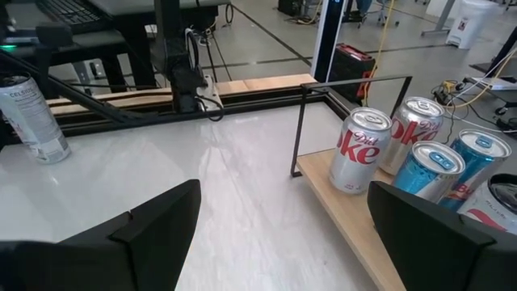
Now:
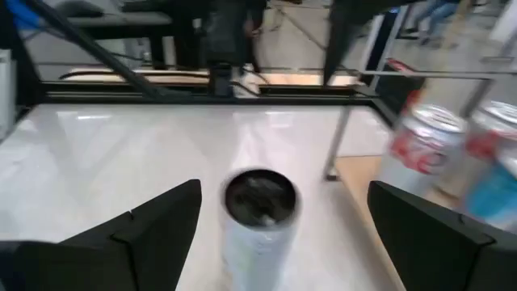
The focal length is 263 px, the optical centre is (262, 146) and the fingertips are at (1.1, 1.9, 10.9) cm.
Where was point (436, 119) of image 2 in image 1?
[368, 120]
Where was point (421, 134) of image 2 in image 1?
[358, 134]
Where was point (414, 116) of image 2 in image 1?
[352, 119]
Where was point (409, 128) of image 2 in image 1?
[350, 129]
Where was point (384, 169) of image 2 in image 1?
[336, 161]
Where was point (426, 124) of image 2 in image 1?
[360, 126]
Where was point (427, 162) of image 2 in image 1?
[366, 155]
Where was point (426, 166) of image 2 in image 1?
[366, 158]
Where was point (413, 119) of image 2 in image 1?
[351, 122]
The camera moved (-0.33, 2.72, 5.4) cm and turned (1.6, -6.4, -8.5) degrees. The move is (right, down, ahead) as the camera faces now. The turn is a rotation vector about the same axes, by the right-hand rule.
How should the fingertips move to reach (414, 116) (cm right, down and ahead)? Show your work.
Same point in image 1: (352, 119)
Lens distortion: small
Without the rotation = (352, 119) rotated by (-1.6, 6.4, 8.5) degrees = (389, 142)
Disparity in y = 142 − 116 = 26 px
Pixels from centre = 142 − 146 = -4 px
Depth = (focal length × move down − pixels from centre × move ahead) ÷ disparity = (263 × 2.72 − (-4) × 5.4) ÷ 26 = (715.36 − (-21.6)) ÷ 26 = 736.96 ÷ 26 = 28.3 cm
Right of the camera ≈ 16.5 cm
Down from the camera ≈ -3.3 cm
Offset = (right, down, depth) − fingertips = (16.5, -3.3, 28.3) − (1.1, 1.9, 10.9) = (15.4, -5.2, 17.4) cm
Is that point where the fingertips would close? no
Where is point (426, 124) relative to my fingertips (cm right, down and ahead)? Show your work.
Same point in image 1: (360, 126)
Lens distortion: small
Without the rotation = (360, 126) rotated by (-1.6, 6.4, 8.5) degrees = (396, 150)
Disparity in x = 396 − 426 = -30 px
Pixels from centre = 396 − 262 = 134 px
Depth = (focal length × move right − pixels from centre × move ahead) ÷ disparity = (263 × (-0.33) − 134 × 5.4) ÷ (-30) = (-86.79 − 723.6) ÷ (-30) = -810.39 ÷ (-30) = 27.0 cm
Right of the camera ≈ 17.0 cm
Down from the camera ≈ -2.3 cm
Offset = (right, down, depth) − fingertips = (17.0, -2.3, 27.0) − (1.1, 1.9, 10.9) = (15.9, -4.2, 16.1) cm
Is that point where the fingertips would close? no
